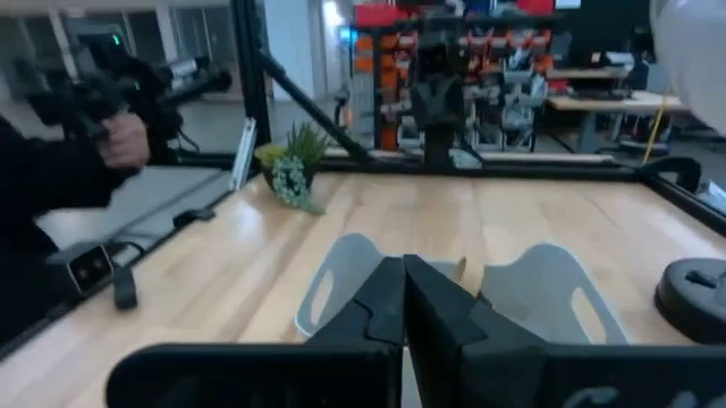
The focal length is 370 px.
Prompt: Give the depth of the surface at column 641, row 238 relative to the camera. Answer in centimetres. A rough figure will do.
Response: 48 cm.

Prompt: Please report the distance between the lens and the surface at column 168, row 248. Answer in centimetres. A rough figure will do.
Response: 48 cm.

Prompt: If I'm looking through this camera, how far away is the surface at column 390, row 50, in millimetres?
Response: 2538 mm.

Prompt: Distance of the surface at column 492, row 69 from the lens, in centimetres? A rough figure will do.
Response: 211 cm.

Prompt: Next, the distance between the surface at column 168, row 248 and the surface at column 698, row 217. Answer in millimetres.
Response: 739 mm.

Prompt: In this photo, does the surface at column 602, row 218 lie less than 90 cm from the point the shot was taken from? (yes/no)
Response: Yes.

